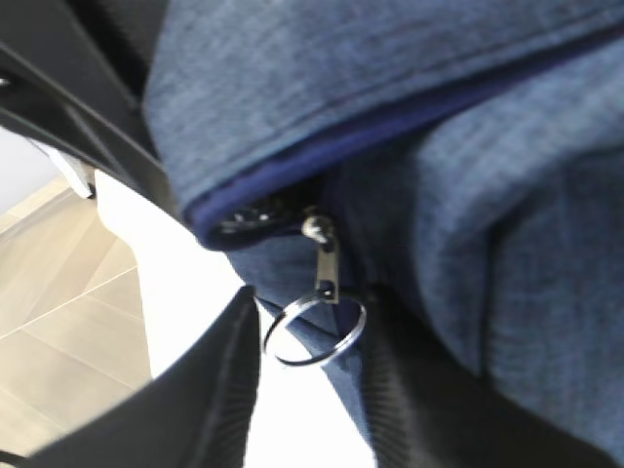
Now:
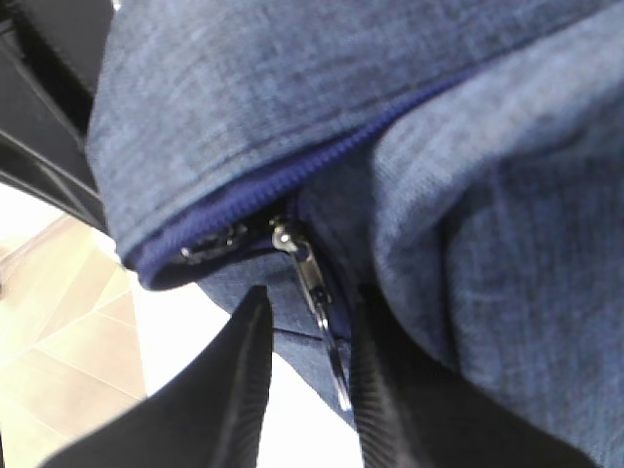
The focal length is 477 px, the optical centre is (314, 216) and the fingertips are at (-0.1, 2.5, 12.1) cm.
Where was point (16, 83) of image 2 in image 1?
[71, 39]
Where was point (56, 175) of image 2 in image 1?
[97, 135]
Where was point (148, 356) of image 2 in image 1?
[157, 332]
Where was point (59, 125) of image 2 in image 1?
[111, 83]
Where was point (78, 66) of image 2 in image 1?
[130, 27]
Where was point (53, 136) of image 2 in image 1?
[104, 92]
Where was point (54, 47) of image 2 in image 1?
[107, 7]
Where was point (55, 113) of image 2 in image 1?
[107, 71]
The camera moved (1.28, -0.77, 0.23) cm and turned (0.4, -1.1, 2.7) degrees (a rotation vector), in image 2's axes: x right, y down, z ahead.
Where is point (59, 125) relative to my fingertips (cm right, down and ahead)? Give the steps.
In image 1: (111, 83)
Lens distortion: small
With the camera's turn undone = (111, 83) rotated by (-0.4, 1.1, -2.7) degrees = (116, 97)
Shift in x = 116 − 59 = 57 px
Pixels from centre = 116 − 314 = -198 px
Depth = (focal length × move right − pixels from centre × move ahead) ÷ shift = (477 × 1.28 − (-198) × 0.23) ÷ 57 = (610.56 − (-45.54)) ÷ 57 = 656.1 ÷ 57 = 11.5 cm
Right of the camera = (x − centre x) × depth ÷ focal length = (59 − 314) × 11.5 ÷ 477 = -6.1 cm
Down from the camera = (y − centre y) × depth ÷ focal length = (125 − 216) × 11.5 ÷ 477 = -2.2 cm
Offset = (right, down, depth) − fingertips = (-6.1, -2.2, 11.5) − (-0.1, 2.5, 12.1) = (-6.0, -4.7, -0.6) cm
Between the fingers? no
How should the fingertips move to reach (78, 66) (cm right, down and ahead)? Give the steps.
In image 1: (130, 27)
Lens distortion: small
With the camera's turn undone = (130, 27) rotated by (-0.4, 1.1, -2.7) degrees = (132, 41)
Shift in x = 132 − 78 = 54 px
Pixels from centre = 132 − 314 = -182 px
Depth = (focal length × move right − pixels from centre × move ahead) ÷ shift = (477 × 1.28 − (-182) × 0.23) ÷ 54 = (610.56 − (-41.86)) ÷ 54 = 652.42 ÷ 54 = 12.1 cm
Right of the camera = (x − centre x) × depth ÷ focal length = (78 − 314) × 12.1 ÷ 477 = -6.0 cm
Down from the camera = (y − centre y) × depth ÷ focal length = (66 − 216) × 12.1 ÷ 477 = -3.8 cm
Offset = (right, down, depth) − fingertips = (-6.0, -3.8, 12.1) − (-0.1, 2.5, 12.1) = (-5.9, -6.3, 0.0) cm
Between the fingers? no
